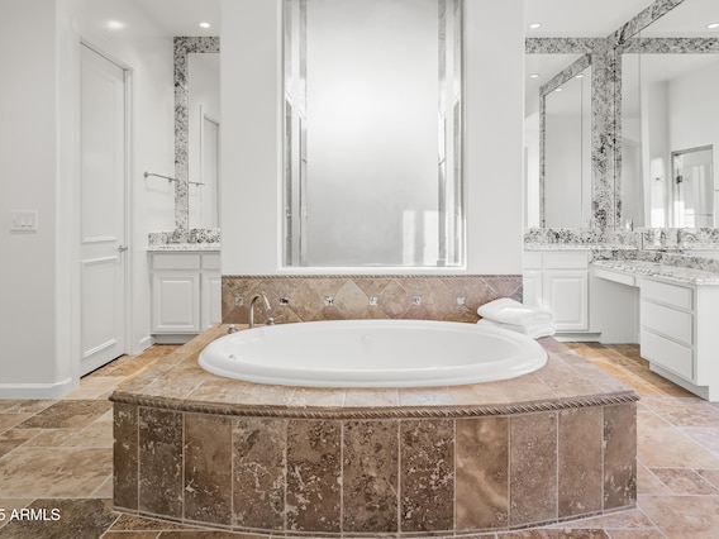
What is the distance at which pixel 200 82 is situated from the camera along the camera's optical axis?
4981 mm

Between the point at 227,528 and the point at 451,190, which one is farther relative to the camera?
the point at 451,190

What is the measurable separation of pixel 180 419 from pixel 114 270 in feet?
8.82

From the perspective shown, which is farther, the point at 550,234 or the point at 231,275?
the point at 550,234

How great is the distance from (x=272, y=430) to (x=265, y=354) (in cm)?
88

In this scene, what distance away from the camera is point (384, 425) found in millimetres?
1707

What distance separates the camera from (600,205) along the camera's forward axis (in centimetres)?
503

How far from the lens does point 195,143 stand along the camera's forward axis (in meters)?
5.04

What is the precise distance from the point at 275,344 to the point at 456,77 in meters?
1.72

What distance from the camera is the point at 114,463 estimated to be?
6.10 ft

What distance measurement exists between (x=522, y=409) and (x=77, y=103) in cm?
314

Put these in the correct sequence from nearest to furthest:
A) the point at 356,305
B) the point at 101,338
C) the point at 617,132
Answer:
the point at 356,305
the point at 101,338
the point at 617,132

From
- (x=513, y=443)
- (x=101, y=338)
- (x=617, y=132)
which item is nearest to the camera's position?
(x=513, y=443)

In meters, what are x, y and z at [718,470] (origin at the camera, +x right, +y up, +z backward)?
(1.42, -0.80, -2.19)

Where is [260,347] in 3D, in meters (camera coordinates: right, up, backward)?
(-0.45, -0.35, -2.58)

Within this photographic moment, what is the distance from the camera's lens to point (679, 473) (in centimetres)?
216

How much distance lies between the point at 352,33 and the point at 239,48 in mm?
614

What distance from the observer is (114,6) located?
3.97 metres

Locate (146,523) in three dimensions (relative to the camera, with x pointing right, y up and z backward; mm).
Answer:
(-678, -808, -1812)

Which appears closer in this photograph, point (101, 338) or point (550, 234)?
point (101, 338)

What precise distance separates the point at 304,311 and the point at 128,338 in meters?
2.04

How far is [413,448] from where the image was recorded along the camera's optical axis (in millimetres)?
1707

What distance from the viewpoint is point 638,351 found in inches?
173
